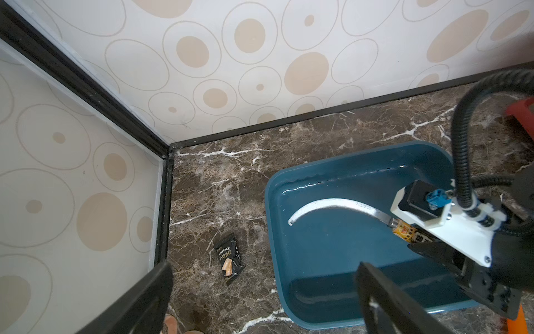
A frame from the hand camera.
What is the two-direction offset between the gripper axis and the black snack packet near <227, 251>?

Left by 7.7 centimeters, then down by 22.8 centimeters

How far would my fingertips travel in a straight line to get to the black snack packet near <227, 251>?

Approx. 31.7 centimeters

